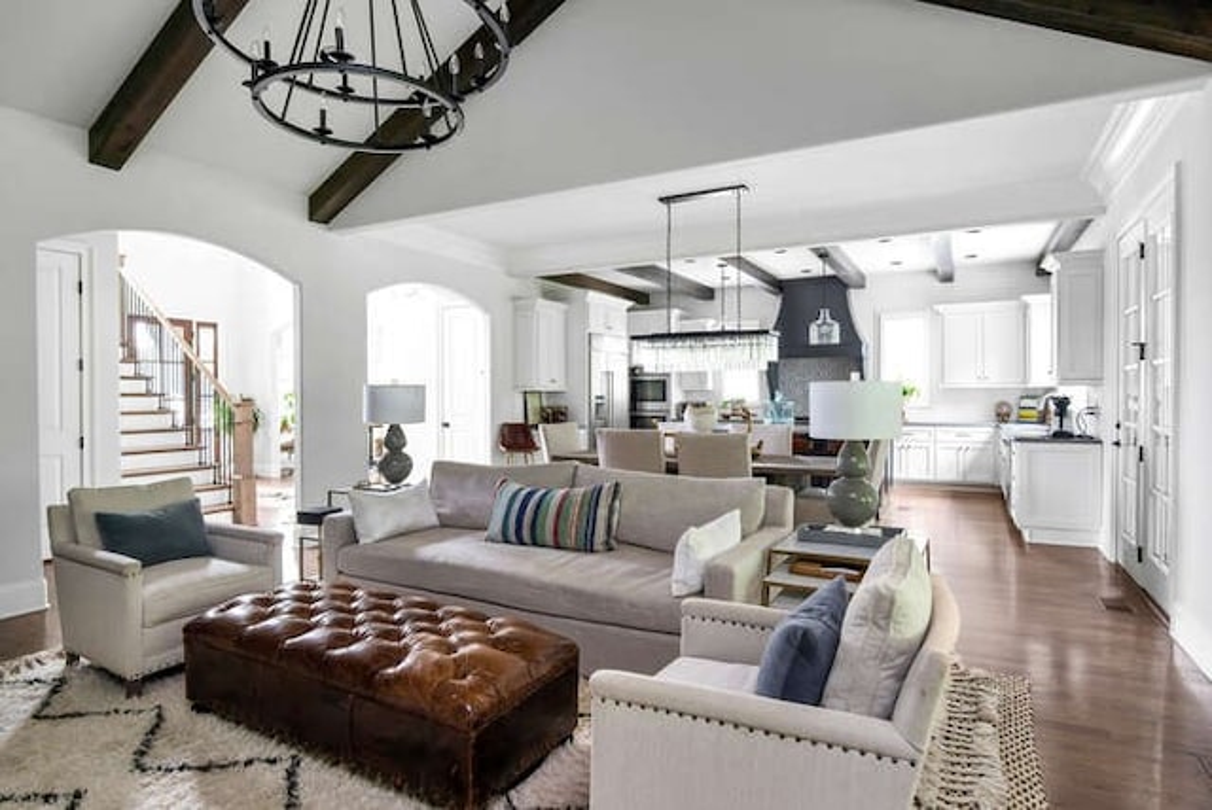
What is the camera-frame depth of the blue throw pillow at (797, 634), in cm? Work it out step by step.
Edge pixels: (839, 577), (798, 704)
Real size across the view ≈ 30.6 cm
Size in the image = √((839 − 798)² + (704 − 577)²) = 133 px
Focal length ≈ 720 px
Depth = focal length × real size / size in the image = 720 × 30.6 / 133 = 165.7 cm
